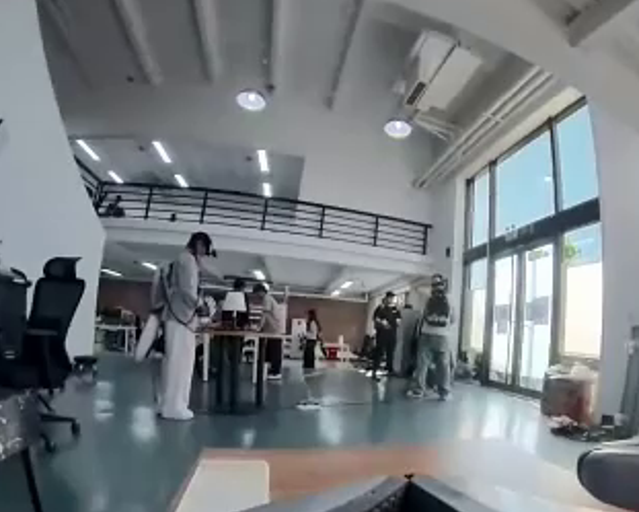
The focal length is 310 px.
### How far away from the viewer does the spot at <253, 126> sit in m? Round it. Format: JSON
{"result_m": 7.0}

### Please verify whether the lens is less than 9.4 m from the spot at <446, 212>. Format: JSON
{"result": true}

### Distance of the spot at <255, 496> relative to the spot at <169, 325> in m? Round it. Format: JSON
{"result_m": 2.4}

